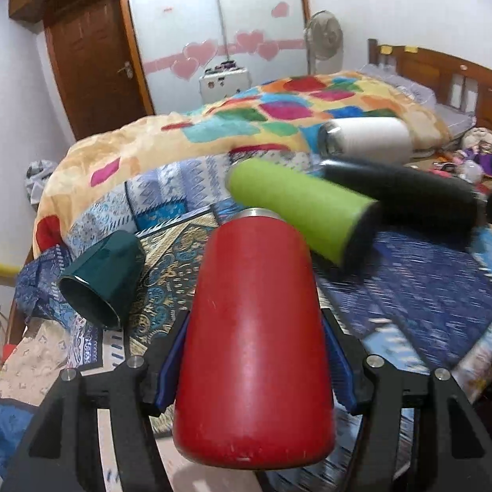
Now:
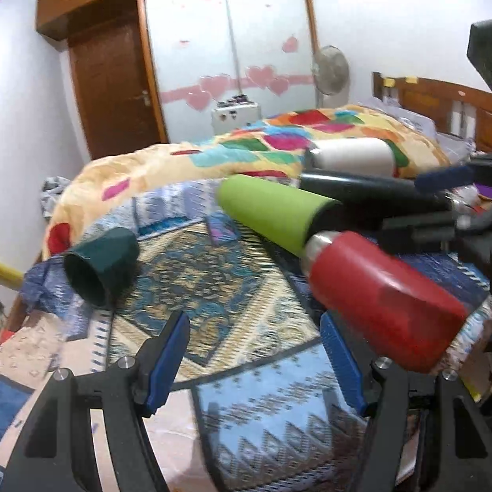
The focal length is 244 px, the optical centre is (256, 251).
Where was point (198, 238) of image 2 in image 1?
[208, 233]
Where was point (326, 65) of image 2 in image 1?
[320, 31]
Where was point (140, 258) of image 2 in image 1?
[145, 262]
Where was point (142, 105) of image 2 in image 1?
[125, 77]
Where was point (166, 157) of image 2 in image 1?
[157, 133]
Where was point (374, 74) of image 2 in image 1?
[370, 41]
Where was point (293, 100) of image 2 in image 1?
[284, 65]
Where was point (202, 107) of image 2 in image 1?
[189, 75]
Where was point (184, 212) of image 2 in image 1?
[183, 194]
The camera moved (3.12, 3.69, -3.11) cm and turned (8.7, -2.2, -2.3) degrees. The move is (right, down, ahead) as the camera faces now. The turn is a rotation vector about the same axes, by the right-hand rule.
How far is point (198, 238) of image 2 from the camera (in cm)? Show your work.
In image 1: (208, 233)
Lens distortion: small
With the camera's turn undone = (208, 233) rotated by (-8.7, 2.2, 2.3) degrees = (218, 268)
Shift in y = 268 - 238 = 30 px
Pixels from centre = 268 - 251 = 17 px
Depth = (focal length × move down - pixels from centre × move ahead) / shift = (244 × 3.69 - 17 × (-3.11)) / 30 = (900.36 - (-52.87)) / 30 = 953.23 / 30 = 31.8 cm
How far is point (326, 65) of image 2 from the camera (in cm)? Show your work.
In image 1: (320, 31)
Lens distortion: too large to triangulate
Depth by eye ≈ 135.3 cm
